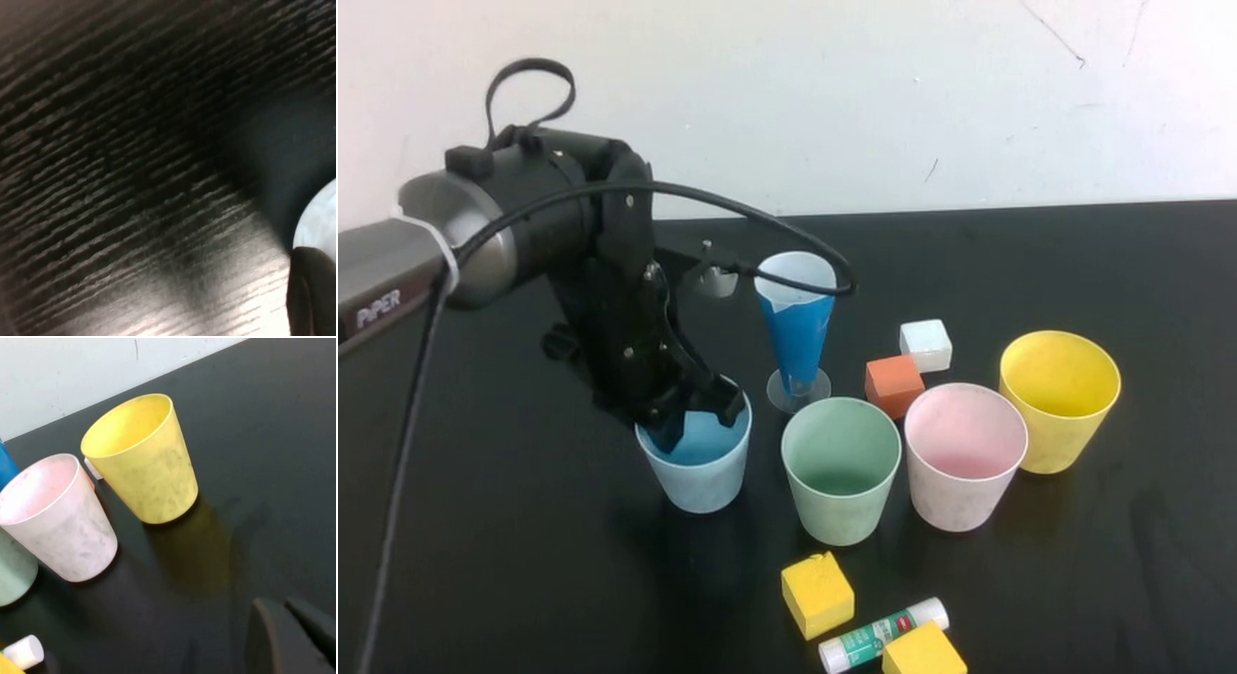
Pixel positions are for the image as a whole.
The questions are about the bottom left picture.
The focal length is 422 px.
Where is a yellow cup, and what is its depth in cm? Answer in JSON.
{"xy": [144, 460], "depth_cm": 28.6}
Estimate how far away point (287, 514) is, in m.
0.285
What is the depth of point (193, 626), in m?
0.258
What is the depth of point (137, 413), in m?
0.342
